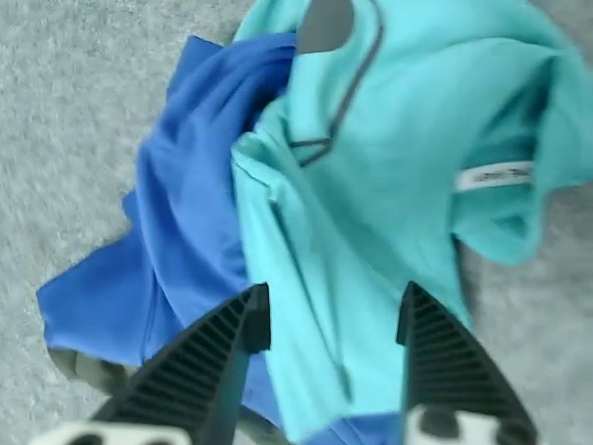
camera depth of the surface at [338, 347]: 170 millimeters
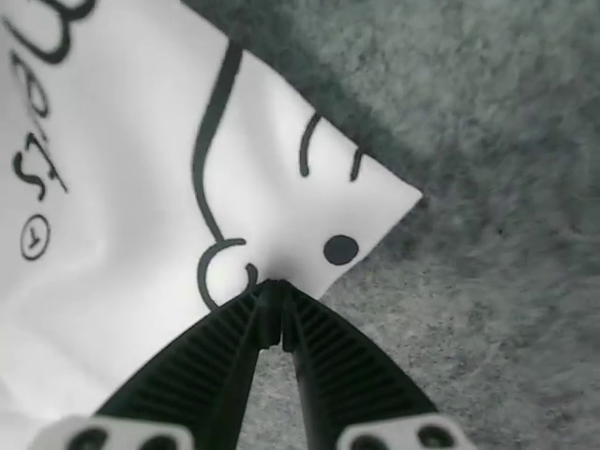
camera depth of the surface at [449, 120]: 112 millimeters
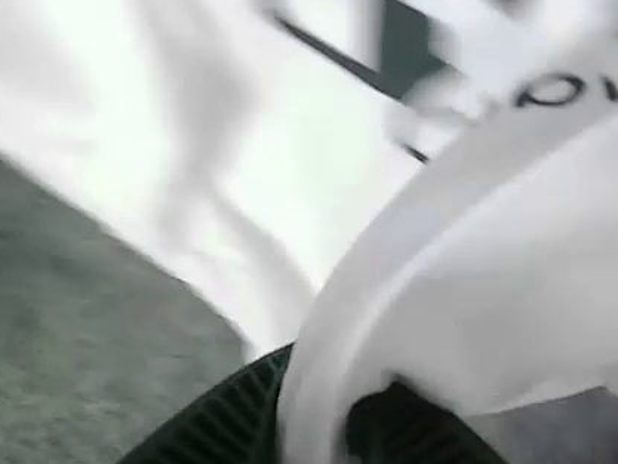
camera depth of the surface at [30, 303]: 222 millimeters
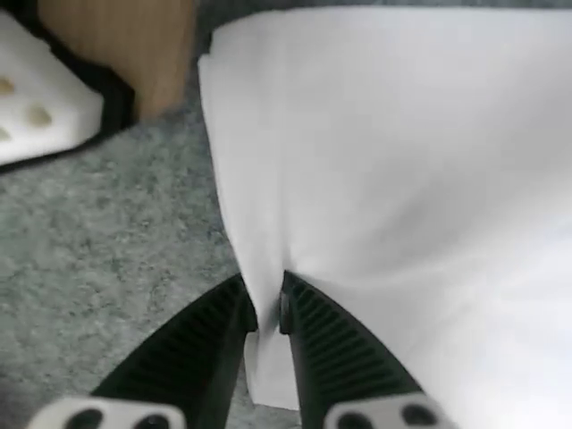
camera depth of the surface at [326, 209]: 112 millimeters
